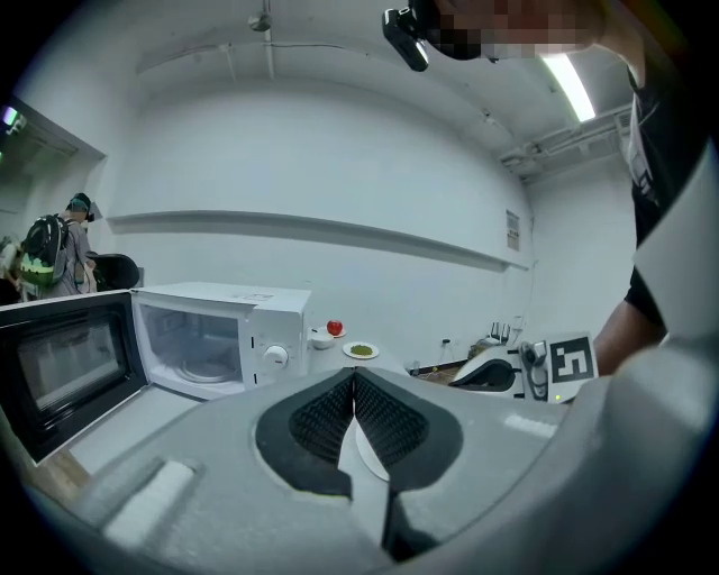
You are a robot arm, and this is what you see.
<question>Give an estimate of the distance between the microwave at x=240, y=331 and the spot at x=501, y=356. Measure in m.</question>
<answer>0.44</answer>
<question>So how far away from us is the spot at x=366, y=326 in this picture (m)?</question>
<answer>1.53</answer>
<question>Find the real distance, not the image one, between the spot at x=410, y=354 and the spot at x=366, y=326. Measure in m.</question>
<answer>0.61</answer>
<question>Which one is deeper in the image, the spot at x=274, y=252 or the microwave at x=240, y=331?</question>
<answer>spot at x=274, y=252</answer>
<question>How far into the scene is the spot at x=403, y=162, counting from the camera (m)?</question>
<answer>1.35</answer>
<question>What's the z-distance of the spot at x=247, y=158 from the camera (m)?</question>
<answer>1.05</answer>
